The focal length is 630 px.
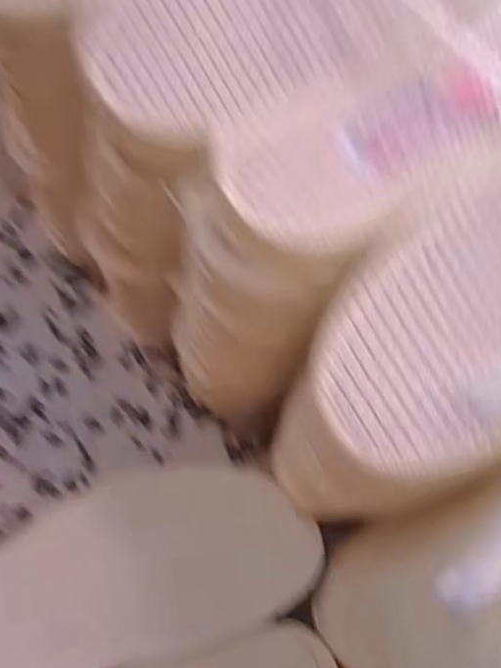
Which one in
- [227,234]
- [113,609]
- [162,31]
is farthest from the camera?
[113,609]

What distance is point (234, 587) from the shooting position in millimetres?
278

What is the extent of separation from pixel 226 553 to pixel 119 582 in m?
0.053

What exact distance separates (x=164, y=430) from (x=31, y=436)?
0.075 meters

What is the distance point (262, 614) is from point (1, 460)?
16.8cm

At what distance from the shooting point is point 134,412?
0.353m

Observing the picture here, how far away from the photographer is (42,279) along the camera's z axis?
0.387 metres

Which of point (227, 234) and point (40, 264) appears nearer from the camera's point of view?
point (227, 234)

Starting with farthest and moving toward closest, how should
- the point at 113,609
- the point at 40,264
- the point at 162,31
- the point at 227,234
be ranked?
the point at 40,264
the point at 113,609
the point at 162,31
the point at 227,234

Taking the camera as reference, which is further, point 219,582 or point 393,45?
point 219,582

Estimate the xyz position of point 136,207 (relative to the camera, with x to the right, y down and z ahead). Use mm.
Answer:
(-47, -49, 270)

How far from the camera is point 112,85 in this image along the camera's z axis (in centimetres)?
22.8

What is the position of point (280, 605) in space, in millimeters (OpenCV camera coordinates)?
(14, 126, 273)

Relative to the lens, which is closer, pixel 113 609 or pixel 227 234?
pixel 227 234

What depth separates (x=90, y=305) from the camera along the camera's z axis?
382mm

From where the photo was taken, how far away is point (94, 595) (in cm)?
27.2

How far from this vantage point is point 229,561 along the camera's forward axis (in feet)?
0.939

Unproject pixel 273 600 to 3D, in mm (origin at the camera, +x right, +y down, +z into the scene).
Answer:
(10, 124, 274)

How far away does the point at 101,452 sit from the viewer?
34.2cm

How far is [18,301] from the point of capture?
0.378 m

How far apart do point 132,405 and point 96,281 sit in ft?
0.267

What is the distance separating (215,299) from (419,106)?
3.47 inches

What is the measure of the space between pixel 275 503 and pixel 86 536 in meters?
0.094
